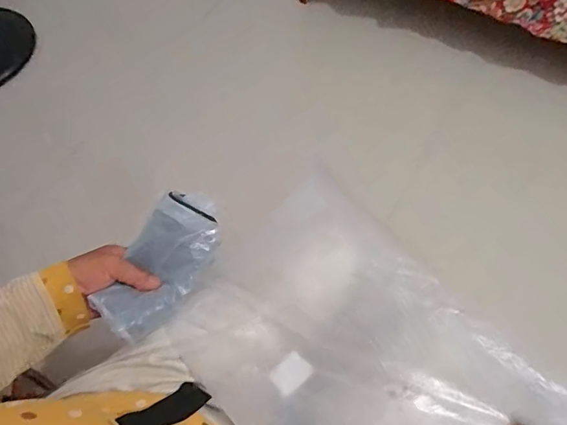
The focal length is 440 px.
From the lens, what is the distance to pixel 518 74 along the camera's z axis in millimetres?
1237

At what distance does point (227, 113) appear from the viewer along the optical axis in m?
1.802

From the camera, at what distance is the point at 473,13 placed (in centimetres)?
119.6

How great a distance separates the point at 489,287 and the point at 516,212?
0.241 meters

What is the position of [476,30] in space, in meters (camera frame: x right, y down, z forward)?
(0.545, -0.516, 1.231)

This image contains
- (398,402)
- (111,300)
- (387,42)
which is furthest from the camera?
(387,42)

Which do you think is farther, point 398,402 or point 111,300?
point 111,300

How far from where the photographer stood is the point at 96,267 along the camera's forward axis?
456mm

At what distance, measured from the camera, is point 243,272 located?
482 mm

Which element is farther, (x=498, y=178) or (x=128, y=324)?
(x=498, y=178)

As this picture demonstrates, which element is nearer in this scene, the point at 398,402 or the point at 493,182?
the point at 398,402

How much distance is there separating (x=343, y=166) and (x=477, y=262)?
584 mm

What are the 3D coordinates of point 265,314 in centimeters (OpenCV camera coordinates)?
(-1.9, 10.7, 45.7)

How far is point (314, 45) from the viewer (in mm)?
1549

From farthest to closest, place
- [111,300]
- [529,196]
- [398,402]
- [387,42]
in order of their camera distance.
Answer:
[387,42]
[529,196]
[111,300]
[398,402]

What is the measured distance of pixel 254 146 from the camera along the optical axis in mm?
1770

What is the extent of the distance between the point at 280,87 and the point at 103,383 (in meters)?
1.437

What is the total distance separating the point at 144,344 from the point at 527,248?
1.188 meters

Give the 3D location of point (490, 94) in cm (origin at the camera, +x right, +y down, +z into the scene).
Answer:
(62.2, -35.2, 130.5)

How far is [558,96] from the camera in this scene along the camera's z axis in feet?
3.907

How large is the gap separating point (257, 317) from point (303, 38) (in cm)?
134.5

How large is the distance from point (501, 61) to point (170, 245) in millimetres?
1173

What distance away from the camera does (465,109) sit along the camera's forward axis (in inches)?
53.51
